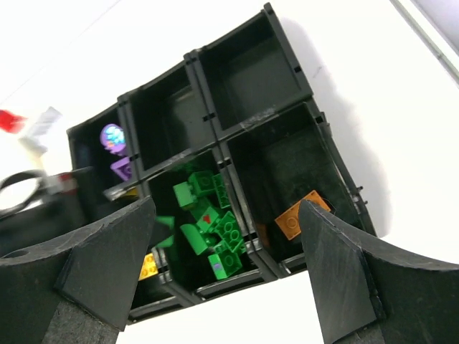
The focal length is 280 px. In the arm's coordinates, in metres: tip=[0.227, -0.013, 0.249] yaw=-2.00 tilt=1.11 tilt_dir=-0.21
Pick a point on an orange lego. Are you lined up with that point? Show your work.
Orange lego: at (287, 221)
Going straight down, the gripper lands at: (307, 216)
Gap right in the picture: about -0.021 m
Gap up in the picture: about -0.007 m
Picture right, in the arm's axes = (cos(yaw), sin(yaw)) = (cos(-2.00), sin(-2.00)) = (-0.416, -0.909)
Picture up, in the arm's axes = (-sin(yaw), cos(yaw)) = (0.909, -0.416)
Move = gap right * picture right + gap up * picture up = -0.021 * (-0.416, -0.909) + (-0.007) * (0.909, -0.416) = (0.002, 0.022) m
New position = tip + move = (0.227, -0.013) + (0.002, 0.022) = (0.229, 0.009) m
Length of the move = sqrt(0.002^2 + 0.022^2) = 0.022 m
Lined up (within 0.02 m)? 0.022 >= 0.02, so no
